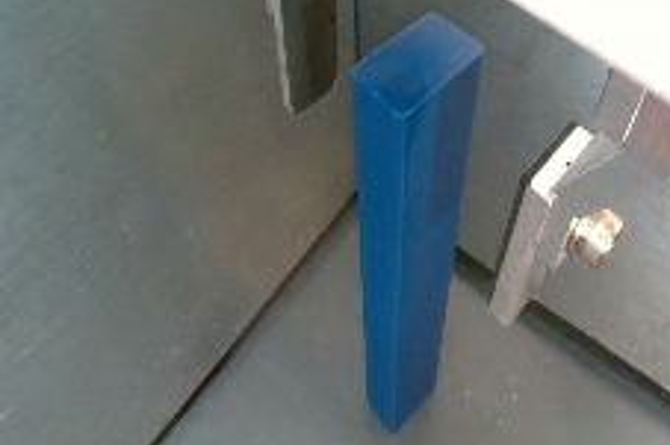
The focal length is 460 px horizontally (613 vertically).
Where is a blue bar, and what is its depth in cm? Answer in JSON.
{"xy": [414, 92], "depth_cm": 11.7}
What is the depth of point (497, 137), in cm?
26.3
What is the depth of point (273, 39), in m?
0.267
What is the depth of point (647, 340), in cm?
23.0
